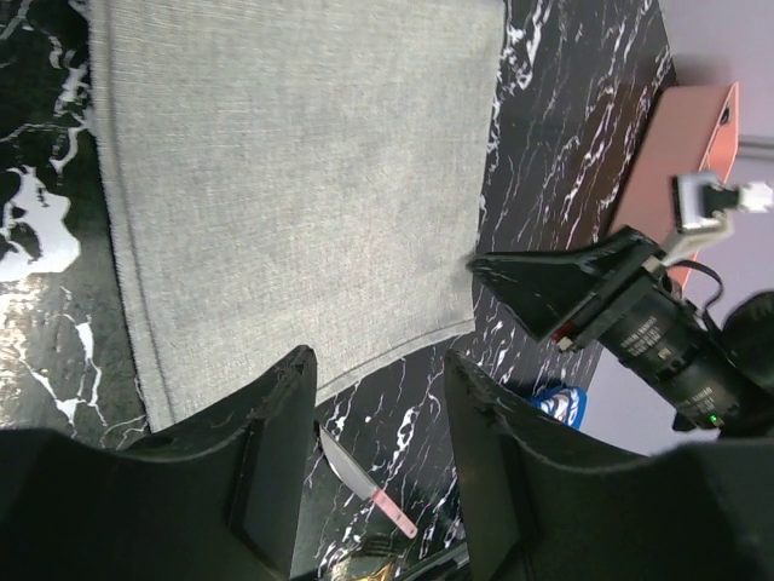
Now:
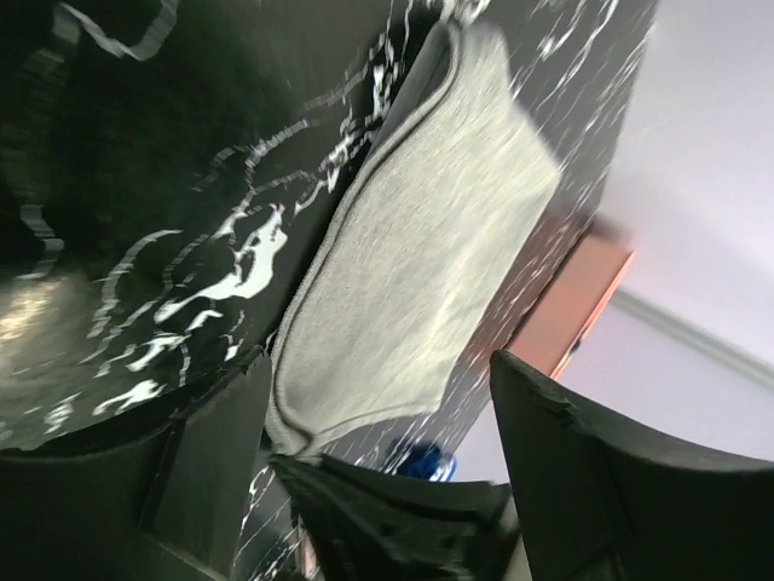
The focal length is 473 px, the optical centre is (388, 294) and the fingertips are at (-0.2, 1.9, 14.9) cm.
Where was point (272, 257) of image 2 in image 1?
[62, 222]
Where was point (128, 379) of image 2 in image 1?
out of view
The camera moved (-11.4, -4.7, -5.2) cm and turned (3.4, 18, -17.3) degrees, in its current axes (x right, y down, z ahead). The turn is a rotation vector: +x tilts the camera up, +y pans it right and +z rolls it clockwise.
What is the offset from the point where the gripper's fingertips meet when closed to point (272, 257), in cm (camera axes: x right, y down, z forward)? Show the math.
Same point in image 1: (62, 222)
Lens distortion: small
Corrected for the turn = (62, 222) rotated by (-3.4, -18, 17.3) degrees = (-167, 82)
Shift in x = -167 - 272 = -439 px
Pixels from centre = -167 - 388 = -555 px
Depth = (focal length × move right - pixels from centre × move ahead) / shift = (473 × (-11.4) - (-555) × (-5.2)) / (-439) = (-5392.2 - 2886) / (-439) = -8278.2 / (-439) = 18.9 cm
Right of the camera = (x - centre x) × depth / focal length = (272 - 388) × 18.9 / 473 = -4.6 cm
Down from the camera = (y - centre y) × depth / focal length = (257 - 294) × 18.9 / 473 = -1.5 cm
Offset = (right, down, depth) - fingertips = (-4.6, -1.5, 18.9) - (-0.2, 1.9, 14.9) = (-4.4, -3.4, 4.0) cm
Between the fingers? no
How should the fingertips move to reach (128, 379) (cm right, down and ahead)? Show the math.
Same point in image 1: out of view, so can't triangulate
Depth ≈ 16.0 cm
Right of the camera = (x - centre x) × depth / focal length = (128 - 388) × 16.0 / 473 = -8.8 cm
Down from the camera = (y - centre y) × depth / focal length = (379 - 294) × 16.0 / 473 = 2.9 cm
Offset = (right, down, depth) - fingertips = (-8.8, 2.9, 16.0) - (-0.2, 1.9, 14.9) = (-8.6, 1.0, 1.1) cm
Between the fingers? no
